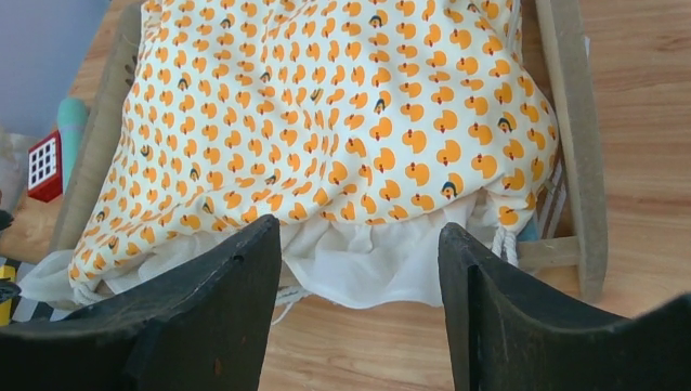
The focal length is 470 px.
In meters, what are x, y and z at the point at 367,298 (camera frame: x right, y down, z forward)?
(0.015, 0.067, 0.309)

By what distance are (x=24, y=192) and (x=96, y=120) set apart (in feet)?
1.234

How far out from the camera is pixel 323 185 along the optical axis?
1.113 feet

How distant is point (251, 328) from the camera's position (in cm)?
12.1

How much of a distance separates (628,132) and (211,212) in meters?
0.388

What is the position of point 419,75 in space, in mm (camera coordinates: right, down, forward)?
(54, -87, 329)

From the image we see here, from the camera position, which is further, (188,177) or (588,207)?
(188,177)

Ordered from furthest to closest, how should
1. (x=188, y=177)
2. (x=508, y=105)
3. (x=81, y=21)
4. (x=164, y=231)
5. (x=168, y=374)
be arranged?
(x=81, y=21) → (x=188, y=177) → (x=164, y=231) → (x=508, y=105) → (x=168, y=374)

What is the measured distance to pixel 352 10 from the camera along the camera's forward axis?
368 millimetres

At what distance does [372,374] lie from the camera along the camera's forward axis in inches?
17.67

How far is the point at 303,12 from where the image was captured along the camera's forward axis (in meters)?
0.404

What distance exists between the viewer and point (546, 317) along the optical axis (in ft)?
0.229

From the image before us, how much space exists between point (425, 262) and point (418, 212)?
3.4 centimetres

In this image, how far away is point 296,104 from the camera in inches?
15.67

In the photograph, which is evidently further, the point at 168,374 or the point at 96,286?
the point at 96,286

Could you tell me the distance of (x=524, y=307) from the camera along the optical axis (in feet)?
0.252

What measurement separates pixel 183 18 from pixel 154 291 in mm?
436

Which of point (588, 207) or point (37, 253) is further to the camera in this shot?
point (37, 253)

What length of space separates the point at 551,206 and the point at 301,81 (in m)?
0.231

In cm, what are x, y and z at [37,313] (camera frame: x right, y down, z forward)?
(-38.8, 14.8, 61.8)

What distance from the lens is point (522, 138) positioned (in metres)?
0.301

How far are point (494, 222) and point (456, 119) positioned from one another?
7.7 cm

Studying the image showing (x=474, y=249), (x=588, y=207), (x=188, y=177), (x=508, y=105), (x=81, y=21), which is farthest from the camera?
(x=81, y=21)
